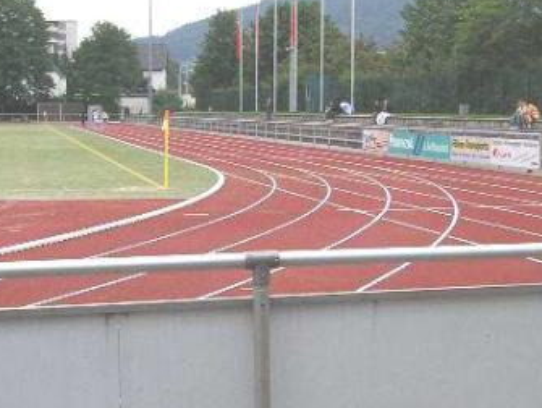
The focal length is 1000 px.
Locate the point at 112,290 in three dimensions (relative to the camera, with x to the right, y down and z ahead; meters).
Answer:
(-1.17, 0.64, 7.49)

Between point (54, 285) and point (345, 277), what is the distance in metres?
3.63

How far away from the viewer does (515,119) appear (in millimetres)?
34539

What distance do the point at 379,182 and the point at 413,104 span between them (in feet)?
113

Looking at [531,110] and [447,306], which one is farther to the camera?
[531,110]

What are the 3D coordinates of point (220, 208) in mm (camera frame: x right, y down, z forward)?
(-1009, 81, 20368)

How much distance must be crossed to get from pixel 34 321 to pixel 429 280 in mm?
2486

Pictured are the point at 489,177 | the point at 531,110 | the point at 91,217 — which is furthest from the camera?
the point at 531,110

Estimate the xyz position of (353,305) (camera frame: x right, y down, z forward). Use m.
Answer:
(0.37, 0.45, 4.47)

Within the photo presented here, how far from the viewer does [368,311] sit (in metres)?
4.48

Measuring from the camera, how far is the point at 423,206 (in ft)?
67.8

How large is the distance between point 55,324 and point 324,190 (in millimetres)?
20490

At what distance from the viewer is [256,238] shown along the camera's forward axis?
15.7 m

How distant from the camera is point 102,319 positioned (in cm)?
424

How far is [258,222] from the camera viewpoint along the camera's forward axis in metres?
17.9

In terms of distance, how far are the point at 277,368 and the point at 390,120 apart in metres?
46.0

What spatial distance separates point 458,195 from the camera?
907 inches

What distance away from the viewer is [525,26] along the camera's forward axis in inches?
2632

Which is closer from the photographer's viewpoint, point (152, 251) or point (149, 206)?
point (152, 251)

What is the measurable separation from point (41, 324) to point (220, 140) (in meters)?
52.7

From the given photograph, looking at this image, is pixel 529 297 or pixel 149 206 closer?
pixel 529 297

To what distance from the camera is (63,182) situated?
2695 centimetres

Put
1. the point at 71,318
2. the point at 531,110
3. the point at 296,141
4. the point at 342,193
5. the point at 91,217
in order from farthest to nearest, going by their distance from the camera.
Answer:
the point at 296,141
the point at 531,110
the point at 342,193
the point at 91,217
the point at 71,318
